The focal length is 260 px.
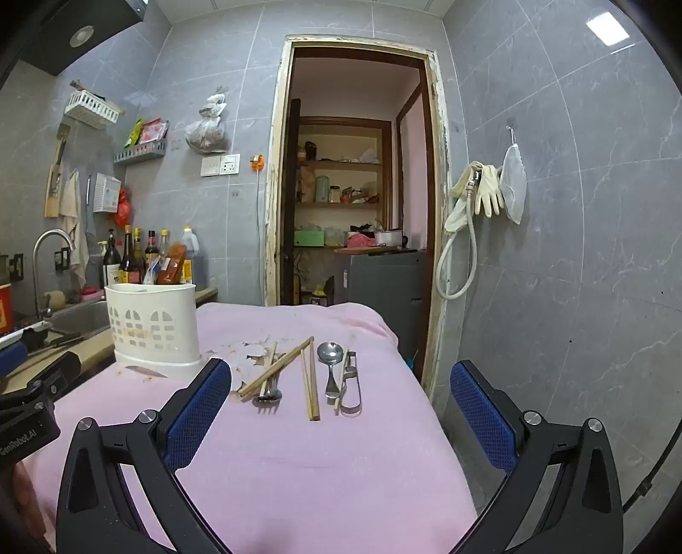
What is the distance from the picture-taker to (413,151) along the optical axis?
67.04 inches

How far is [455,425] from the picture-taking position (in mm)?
1030

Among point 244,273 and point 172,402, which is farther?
point 244,273

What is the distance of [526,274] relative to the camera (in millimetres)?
678

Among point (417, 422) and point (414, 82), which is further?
point (414, 82)

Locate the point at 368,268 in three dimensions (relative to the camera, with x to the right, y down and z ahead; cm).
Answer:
(16.2, -8.6, 140.2)

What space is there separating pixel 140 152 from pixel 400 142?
195.8cm

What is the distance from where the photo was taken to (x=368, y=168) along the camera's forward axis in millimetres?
2242

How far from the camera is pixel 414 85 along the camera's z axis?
146.7 cm

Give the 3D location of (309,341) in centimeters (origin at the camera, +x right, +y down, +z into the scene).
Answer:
(-5.4, 10.7, 48.2)

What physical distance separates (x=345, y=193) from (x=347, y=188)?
0.219ft

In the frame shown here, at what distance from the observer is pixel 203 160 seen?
2.946 ft

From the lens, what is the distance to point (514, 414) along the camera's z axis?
0.065m

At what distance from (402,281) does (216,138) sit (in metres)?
1.180

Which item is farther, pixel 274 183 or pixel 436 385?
pixel 436 385

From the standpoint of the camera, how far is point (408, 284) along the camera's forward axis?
1456 mm

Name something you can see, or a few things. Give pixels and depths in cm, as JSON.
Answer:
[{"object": "table", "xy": [298, 468], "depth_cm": 18.4}, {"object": "utensil holder", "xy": [154, 328], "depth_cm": 29.6}]

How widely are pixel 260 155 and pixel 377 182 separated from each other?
5.230 feet
